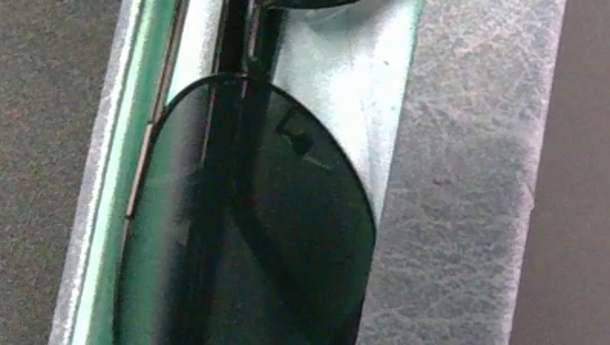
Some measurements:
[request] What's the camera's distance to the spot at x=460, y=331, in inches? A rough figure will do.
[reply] 3 in
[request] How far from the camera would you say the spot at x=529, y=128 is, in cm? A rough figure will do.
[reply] 8 cm
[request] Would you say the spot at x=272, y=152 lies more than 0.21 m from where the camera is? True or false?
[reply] false
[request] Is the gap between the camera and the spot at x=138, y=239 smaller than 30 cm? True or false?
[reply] true
